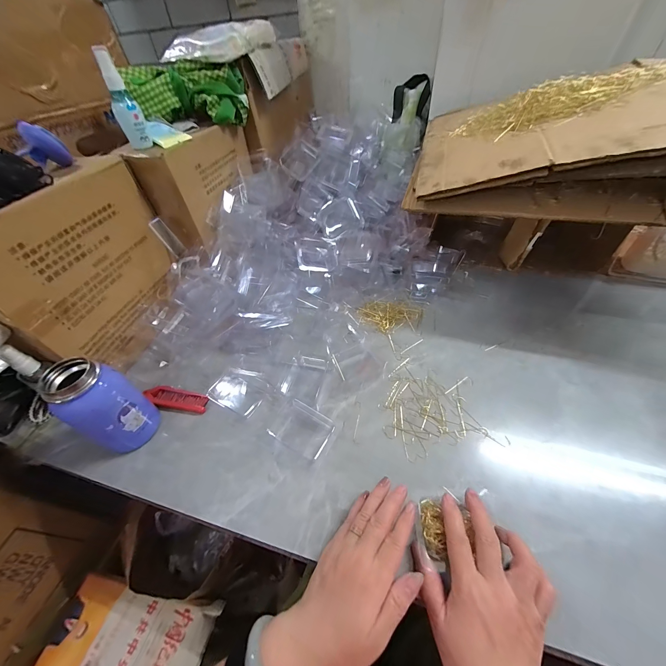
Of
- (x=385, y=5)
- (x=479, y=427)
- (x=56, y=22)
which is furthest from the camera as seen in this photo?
(x=385, y=5)

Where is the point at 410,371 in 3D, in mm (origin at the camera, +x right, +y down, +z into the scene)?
(126, 63, 459)

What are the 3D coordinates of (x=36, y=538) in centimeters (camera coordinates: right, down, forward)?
(-48.4, 33.5, 46.0)

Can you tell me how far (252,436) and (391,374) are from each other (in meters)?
0.231

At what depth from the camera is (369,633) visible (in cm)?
23.3

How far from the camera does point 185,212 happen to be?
20.91 inches

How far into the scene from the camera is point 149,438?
1.345 ft

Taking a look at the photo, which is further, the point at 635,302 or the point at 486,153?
the point at 635,302

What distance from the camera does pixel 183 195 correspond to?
513 mm

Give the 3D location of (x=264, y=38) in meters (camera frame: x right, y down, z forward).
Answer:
(-0.146, -0.626, 0.600)

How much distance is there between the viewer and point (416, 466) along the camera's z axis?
0.361m

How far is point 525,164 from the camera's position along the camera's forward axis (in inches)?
15.29

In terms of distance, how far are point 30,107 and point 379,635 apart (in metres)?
0.956

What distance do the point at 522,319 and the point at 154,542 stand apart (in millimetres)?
890

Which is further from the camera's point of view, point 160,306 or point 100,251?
point 160,306

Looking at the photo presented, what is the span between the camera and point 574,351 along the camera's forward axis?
476mm

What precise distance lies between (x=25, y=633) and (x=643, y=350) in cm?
112.7

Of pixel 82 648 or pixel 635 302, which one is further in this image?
pixel 635 302

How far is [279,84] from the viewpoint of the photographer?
2.149 feet

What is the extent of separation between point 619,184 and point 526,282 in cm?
21.8

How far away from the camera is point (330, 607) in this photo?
0.814 ft

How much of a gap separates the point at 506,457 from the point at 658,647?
178mm

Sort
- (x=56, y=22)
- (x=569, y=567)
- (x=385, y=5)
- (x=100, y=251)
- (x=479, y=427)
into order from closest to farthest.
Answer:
(x=569, y=567) < (x=479, y=427) < (x=100, y=251) < (x=56, y=22) < (x=385, y=5)
